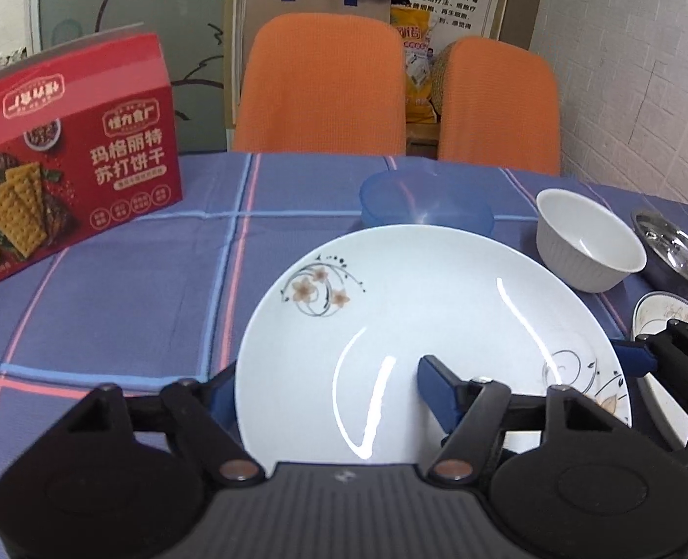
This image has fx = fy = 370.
Tell me how far into the scene the large plate near (435, 302) sits, measured from the camera. Measure in centimeters.
18.2 cm.
Tell me how far into the scene the spot at (173, 48) sits, measured from the camera. Measure in centimeters.
99.9 cm.
Tell me how far into the scene the spot at (245, 240) sits, measured from the camera. Measure in centimeters.
26.9 cm.
Tell me how far into the scene the spot at (419, 425) sits, measured from the camera. Measure in centimeters.
15.0 cm.
